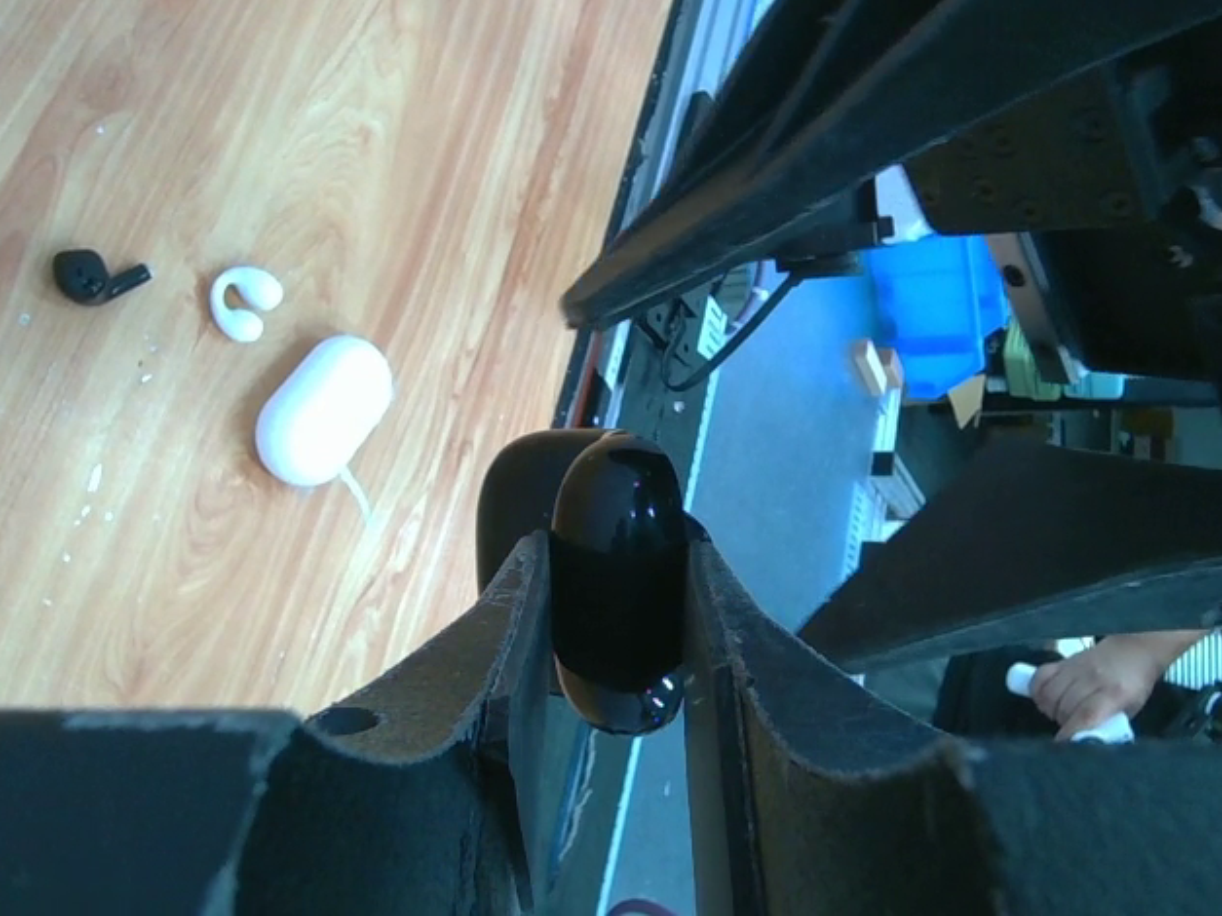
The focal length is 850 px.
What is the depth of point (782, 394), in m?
0.754
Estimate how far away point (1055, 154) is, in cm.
14.5
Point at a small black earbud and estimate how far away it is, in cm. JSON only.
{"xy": [82, 277], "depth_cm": 26.4}
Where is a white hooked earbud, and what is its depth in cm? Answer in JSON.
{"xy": [254, 283], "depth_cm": 31.3}
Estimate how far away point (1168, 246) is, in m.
0.157
